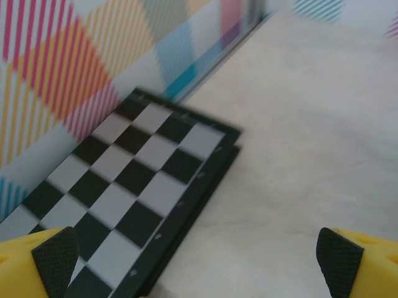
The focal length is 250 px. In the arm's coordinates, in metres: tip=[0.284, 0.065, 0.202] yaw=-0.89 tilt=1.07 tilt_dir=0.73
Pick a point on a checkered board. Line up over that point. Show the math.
Checkered board: pixel (124, 180)
Going straight down, the gripper lands at: (213, 291)
Error right in the picture: about -0.097 m
Error up in the picture: about 0.111 m
Picture right, in the arm's axes = (cos(yaw), sin(yaw)) = (cos(-0.89), sin(-0.89)) = (0.629, -0.777)
Picture up, in the arm's axes = (-sin(yaw), cos(yaw)) = (0.777, 0.629)
Move = error right * picture right + error up * picture up = -0.097 * (0.629, -0.777) + 0.111 * (0.777, 0.629) = (0.025, 0.145) m
Target = tip + move = (0.284, 0.065) + (0.025, 0.145) = (0.309, 0.210) m
Distance to move = sqrt(0.025^2 + 0.145^2) = 0.147 m
Lined up before moving (within 0.02 m)? 0.147 >= 0.02, so no
